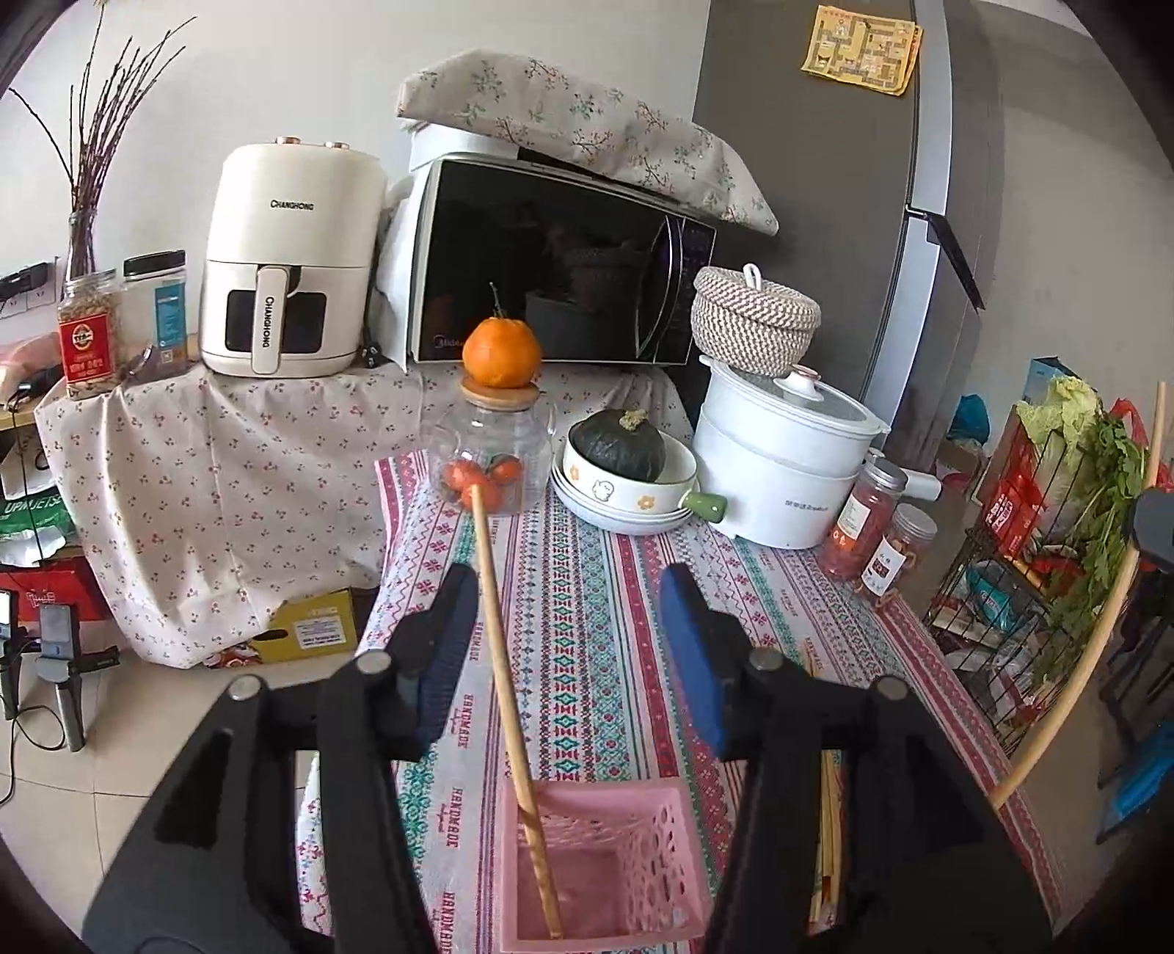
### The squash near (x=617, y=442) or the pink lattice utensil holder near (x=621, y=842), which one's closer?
The pink lattice utensil holder

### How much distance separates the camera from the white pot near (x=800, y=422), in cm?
Around 41 centimeters

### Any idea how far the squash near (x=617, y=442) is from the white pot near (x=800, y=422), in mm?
Around 190 millimeters

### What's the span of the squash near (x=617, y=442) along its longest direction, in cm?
Around 10 centimeters

